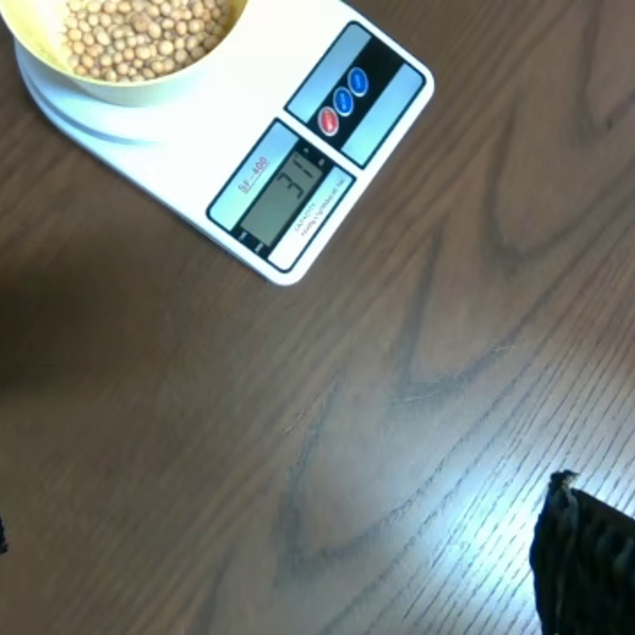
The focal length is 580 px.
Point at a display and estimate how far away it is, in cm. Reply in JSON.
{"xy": [298, 175], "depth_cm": 31.2}
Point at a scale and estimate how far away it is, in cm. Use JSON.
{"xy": [260, 152], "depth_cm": 31.0}
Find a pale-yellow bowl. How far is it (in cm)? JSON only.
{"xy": [44, 37], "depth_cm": 27.4}
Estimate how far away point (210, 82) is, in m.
0.301
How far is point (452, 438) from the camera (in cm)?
31.6
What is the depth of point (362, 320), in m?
0.323
